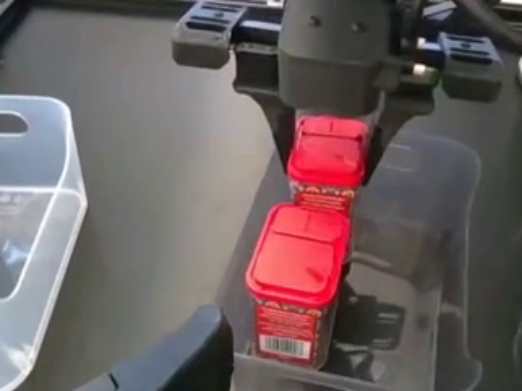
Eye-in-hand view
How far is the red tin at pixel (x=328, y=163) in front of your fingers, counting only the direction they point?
Roughly 21.5 cm.

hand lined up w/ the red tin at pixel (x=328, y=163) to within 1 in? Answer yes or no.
Yes.

